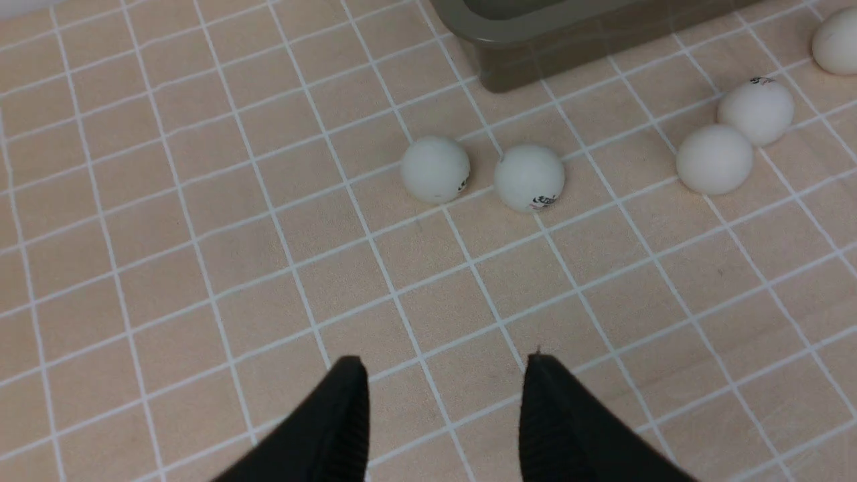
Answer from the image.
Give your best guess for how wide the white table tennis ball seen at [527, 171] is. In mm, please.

39 millimeters

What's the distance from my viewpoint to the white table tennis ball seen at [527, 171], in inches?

13.0 inches

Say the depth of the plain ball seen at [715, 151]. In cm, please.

33.2 centimeters

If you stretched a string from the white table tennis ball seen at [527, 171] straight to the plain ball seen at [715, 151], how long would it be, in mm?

103 millimeters

